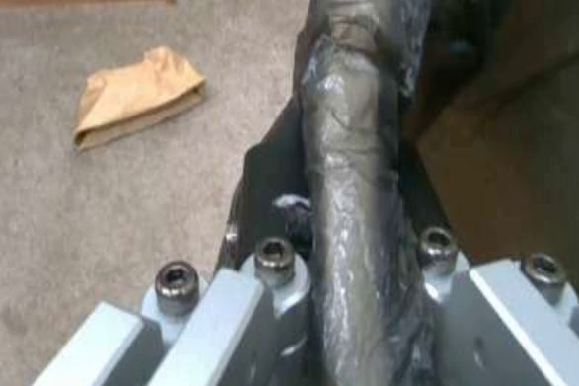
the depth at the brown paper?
approximately 70.5 cm
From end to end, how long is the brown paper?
approximately 17.8 cm
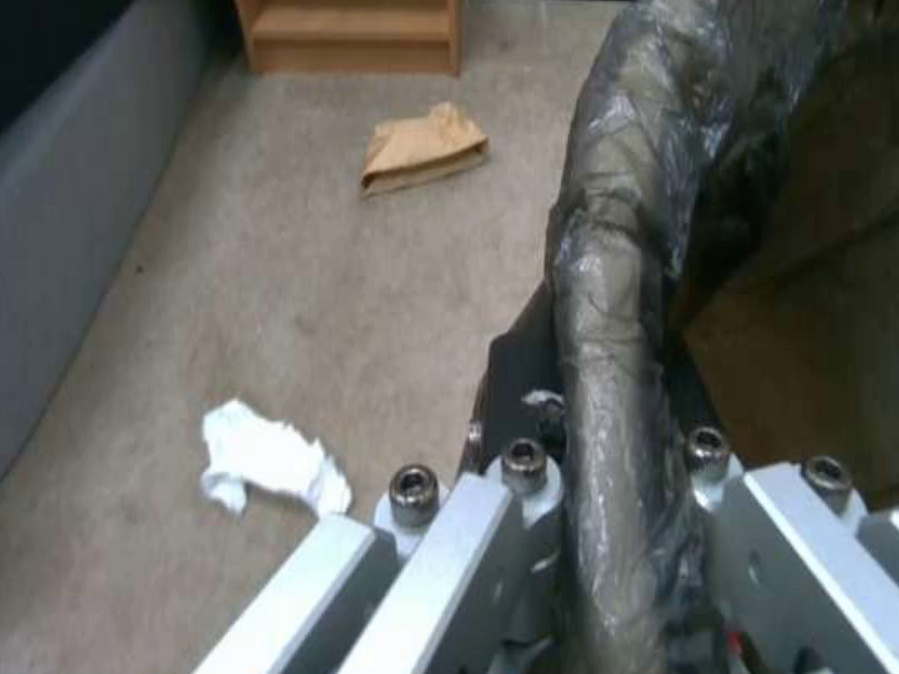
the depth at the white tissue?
approximately 54.4 cm
